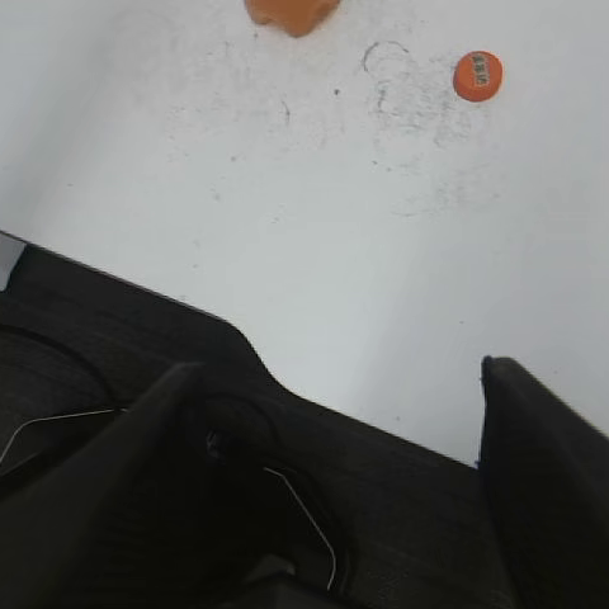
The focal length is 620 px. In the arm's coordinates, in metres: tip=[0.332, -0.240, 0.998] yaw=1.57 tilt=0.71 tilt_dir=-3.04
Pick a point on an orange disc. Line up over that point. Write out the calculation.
Orange disc: pixel (478, 72)
Going straight down, the gripper lands at: (383, 455)
Gap right in the picture: about 0.070 m
Gap up in the picture: about 0.217 m
Picture right, in the arm's axes = (cos(yaw), sin(yaw)) = (cos(1.57), sin(1.57)) = (0.001, 1.000)
Picture up, in the arm's axes = (-sin(yaw), cos(yaw)) = (-1.000, 0.001)
Move = gap right * picture right + gap up * picture up = 0.070 * (0.001, 1.000) + 0.217 * (-1.000, 0.001) = (-0.217, 0.070) m
Goal = tip + move = (0.332, -0.240) + (-0.217, 0.070) = (0.115, -0.170) m
Length of the move = sqrt((-0.217)^2 + 0.070^2) = 0.228 m
Already lined up (within 0.02 m)? 0.228 >= 0.02, so no
